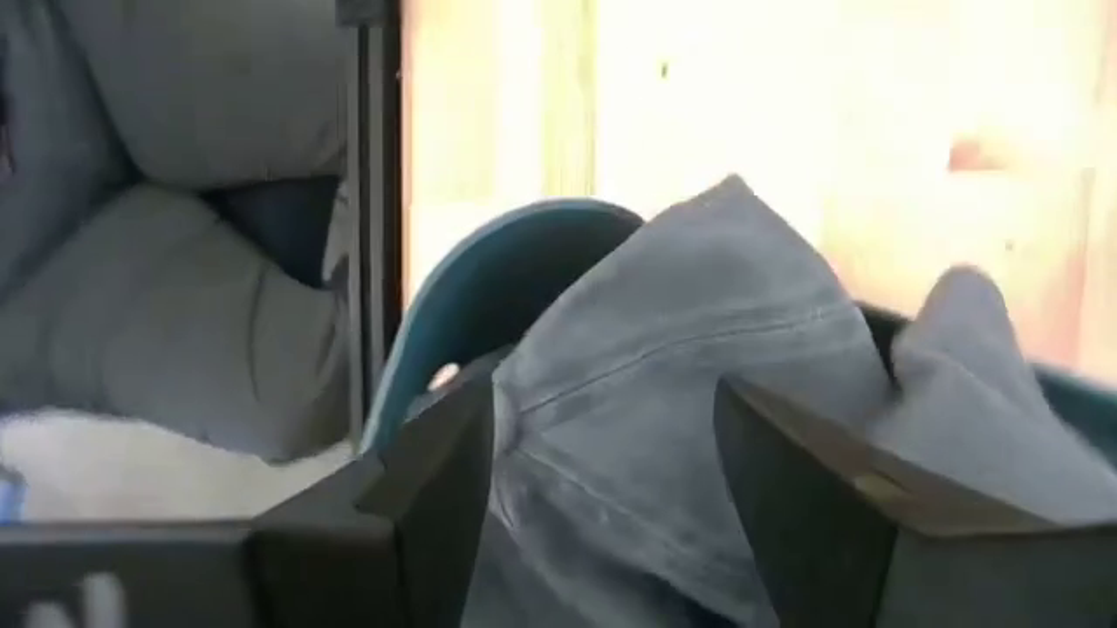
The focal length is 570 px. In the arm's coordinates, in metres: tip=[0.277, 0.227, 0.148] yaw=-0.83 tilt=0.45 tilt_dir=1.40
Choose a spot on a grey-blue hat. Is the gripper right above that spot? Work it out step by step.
Grey-blue hat: pixel (698, 367)
Going straight down, the gripper lands at: (616, 401)
Gap right in the picture: about 0.016 m
Gap up in the picture: about 0.007 m
Picture right, in the arm's axes = (cos(yaw), sin(yaw)) = (cos(-0.83), sin(-0.83)) = (0.675, -0.738)
Picture up, in the arm's axes = (-sin(yaw), cos(yaw)) = (0.738, 0.675)
Move = gap right * picture right + gap up * picture up = 0.016 * (0.675, -0.738) + 0.007 * (0.738, 0.675) = (0.016, -0.007) m
Target = tip + move = (0.277, 0.227) + (0.016, -0.007) = (0.293, 0.220) m
Length of the move = sqrt(0.016^2 + (-0.007)^2) = 0.017 m
Lined up (within 0.02 m)? 0.017 < 0.02, so yes
